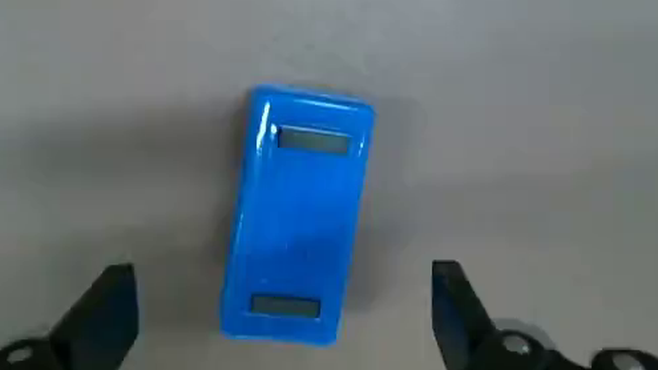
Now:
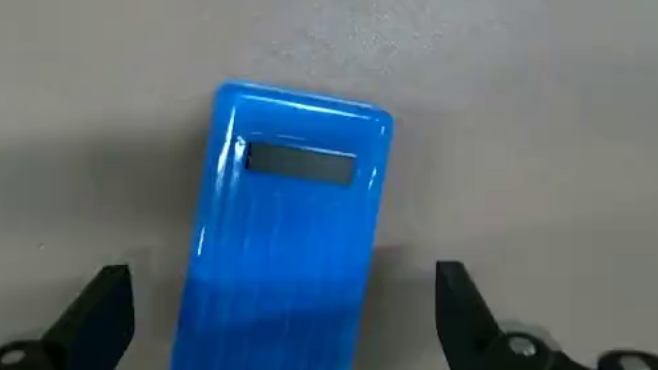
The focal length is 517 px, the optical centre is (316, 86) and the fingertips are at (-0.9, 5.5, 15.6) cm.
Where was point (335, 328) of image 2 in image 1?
[331, 273]
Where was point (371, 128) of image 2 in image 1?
[361, 117]
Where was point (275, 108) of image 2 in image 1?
[296, 105]
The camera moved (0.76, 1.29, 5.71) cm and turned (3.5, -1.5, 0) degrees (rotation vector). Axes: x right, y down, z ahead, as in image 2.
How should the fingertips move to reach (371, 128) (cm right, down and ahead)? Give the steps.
Match in image 1: (361, 117)
Lens distortion: small
With the camera's turn undone = (361, 117) rotated by (-3.5, 1.5, 0) degrees = (375, 149)
Disparity in y = 149 − 128 = 21 px
Pixels from centre = 149 − 86 = 63 px
Depth = (focal length × move down − pixels from centre × move ahead) / disparity = (517 × 1.29 − 63 × 5.71) / 21 = (666.93 − 359.73) / 21 = 307.2 / 21 = 14.6 cm
Right of the camera = (x − centre x) × depth / focal length = (371 − 316) × 14.6 / 517 = 1.6 cm
Down from the camera = (y − centre y) × depth / focal length = (128 − 86) × 14.6 / 517 = 1.2 cm
From the fingertips = (right, down, depth) − fingertips = (1.6, 1.2, 14.6) − (-0.9, 5.5, 15.6) = (2.5, -4.3, -1.0) cm
If I closed now, would that point be between the fingertips? no
